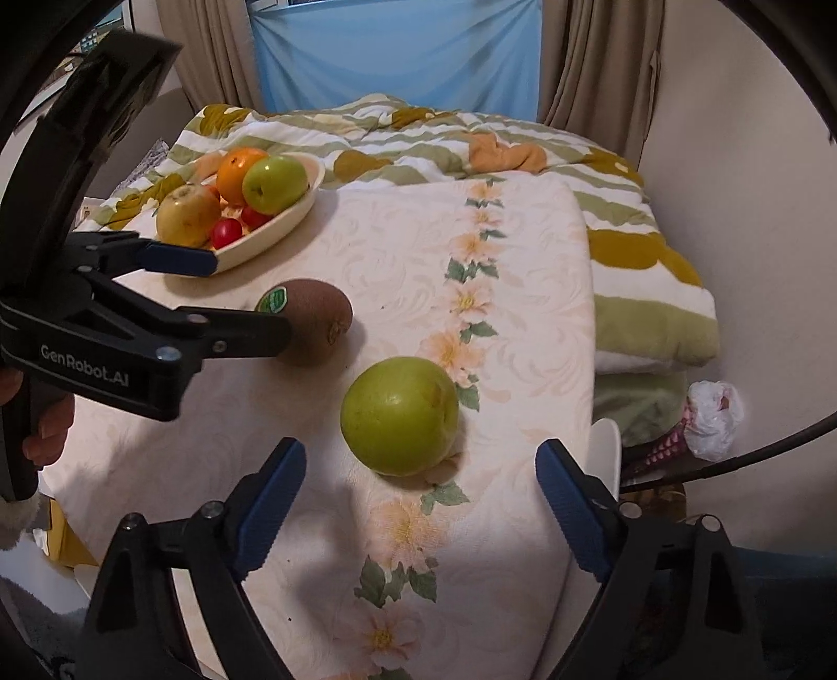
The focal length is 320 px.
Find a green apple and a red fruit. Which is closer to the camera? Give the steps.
Green apple: at (399, 414), depth ~ 11.6 cm
Red fruit: at (228, 230), depth ~ 22.7 cm
Comparison: 11.6 < 22.7
Closer: green apple
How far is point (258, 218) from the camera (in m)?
0.242
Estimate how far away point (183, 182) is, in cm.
72.8
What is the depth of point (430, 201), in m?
0.276
